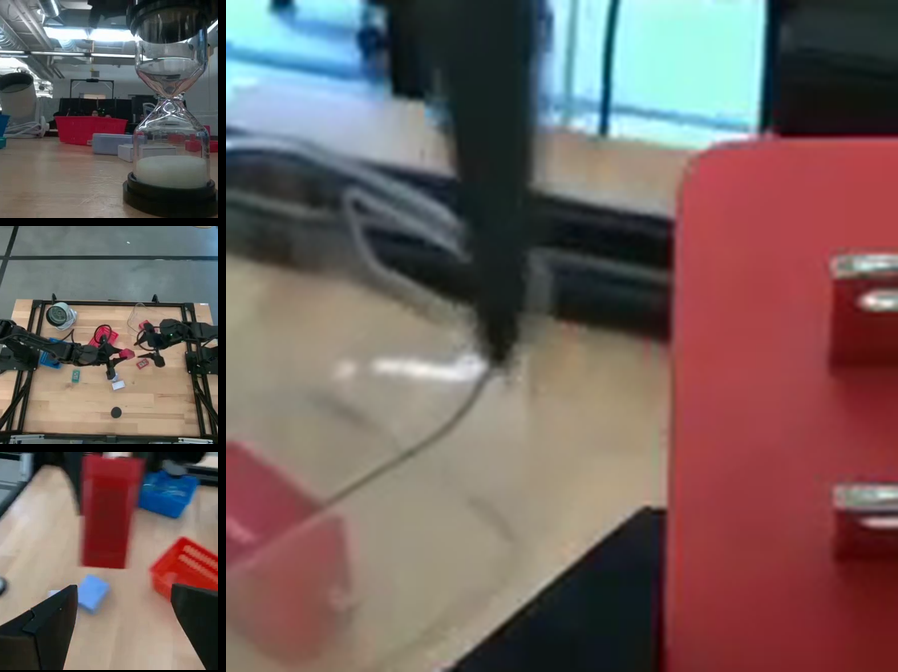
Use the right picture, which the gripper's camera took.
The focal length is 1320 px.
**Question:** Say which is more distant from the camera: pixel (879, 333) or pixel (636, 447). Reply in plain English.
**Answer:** Looks like pixel (636, 447).

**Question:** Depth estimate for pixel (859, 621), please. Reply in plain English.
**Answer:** Roughly 3.2 inches.

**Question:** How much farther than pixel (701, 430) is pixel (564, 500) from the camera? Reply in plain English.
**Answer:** I'd say 15.8 inches.

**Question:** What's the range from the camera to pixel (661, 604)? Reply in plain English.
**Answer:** 3.4 inches, roughly.

